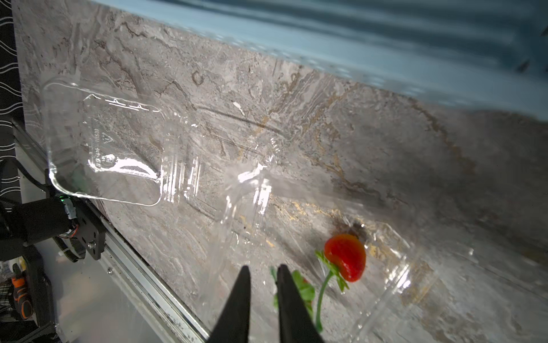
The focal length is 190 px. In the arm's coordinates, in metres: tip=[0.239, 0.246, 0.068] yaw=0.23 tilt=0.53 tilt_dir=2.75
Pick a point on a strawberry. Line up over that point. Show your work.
Strawberry: at (346, 256)
Going straight down, the gripper lands at: (302, 226)
Gap right in the picture ~ 0.033 m
Gap up in the picture ~ -0.002 m
Picture right, in the arm's axes = (cos(yaw), sin(yaw)) = (cos(0.23), sin(0.23)) = (0.974, 0.228)
Picture up, in the arm's axes = (-sin(yaw), cos(yaw)) = (-0.228, 0.974)
Move = gap right * picture right + gap up * picture up = 0.033 * (0.974, 0.228) + (-0.002) * (-0.228, 0.974) = (0.033, 0.006) m
Target = tip + move = (0.239, 0.246) + (0.033, 0.006) = (0.272, 0.252) m
Distance to move = sqrt(0.033**2 + 0.006**2) = 0.034 m
Lined up before the move (within 0.02 m)? 0.034 >= 0.02, so no
